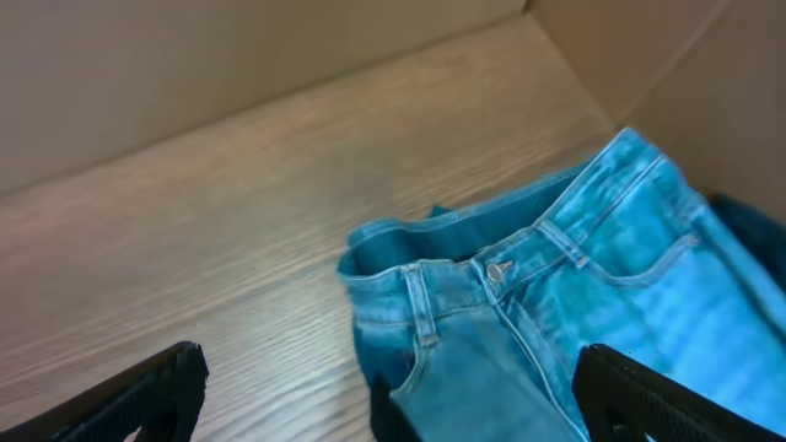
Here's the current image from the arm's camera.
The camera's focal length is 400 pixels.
tool tip to the waistband at [437, 265] along axis = 15.2 cm
left or right the waistband at [437, 265] = right
